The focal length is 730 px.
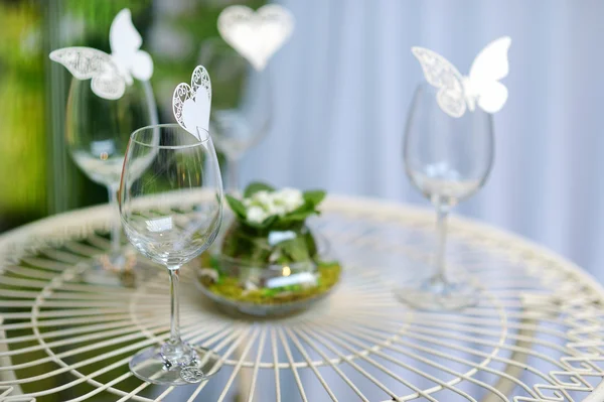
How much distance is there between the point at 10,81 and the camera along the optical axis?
1704 millimetres

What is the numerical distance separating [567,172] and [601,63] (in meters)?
0.28

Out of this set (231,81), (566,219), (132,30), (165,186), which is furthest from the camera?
(566,219)

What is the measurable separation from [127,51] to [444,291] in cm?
53

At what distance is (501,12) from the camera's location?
5.86 feet

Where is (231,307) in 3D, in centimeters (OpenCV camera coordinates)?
(-9, 13, 92)

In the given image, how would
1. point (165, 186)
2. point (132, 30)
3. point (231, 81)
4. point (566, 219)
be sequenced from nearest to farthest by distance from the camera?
point (165, 186) → point (132, 30) → point (231, 81) → point (566, 219)

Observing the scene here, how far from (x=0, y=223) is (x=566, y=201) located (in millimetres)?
1411

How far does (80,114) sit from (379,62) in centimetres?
115

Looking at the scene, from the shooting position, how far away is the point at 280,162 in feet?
7.21

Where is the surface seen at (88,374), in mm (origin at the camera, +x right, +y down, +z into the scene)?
(-227, 183, 770)

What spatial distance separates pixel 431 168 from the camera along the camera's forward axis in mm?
947

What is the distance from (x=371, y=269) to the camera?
1.10 metres

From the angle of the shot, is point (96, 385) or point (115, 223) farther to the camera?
point (115, 223)

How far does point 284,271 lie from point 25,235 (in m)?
0.48

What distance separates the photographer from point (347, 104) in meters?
2.07

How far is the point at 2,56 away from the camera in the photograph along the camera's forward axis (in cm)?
167

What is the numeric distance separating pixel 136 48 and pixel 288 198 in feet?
0.92

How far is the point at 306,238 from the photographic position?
0.93 m

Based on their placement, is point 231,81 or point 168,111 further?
point 168,111

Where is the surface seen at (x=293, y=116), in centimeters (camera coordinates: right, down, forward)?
(-3, -25, 216)

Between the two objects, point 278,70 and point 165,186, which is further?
point 278,70

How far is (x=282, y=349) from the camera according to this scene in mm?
898
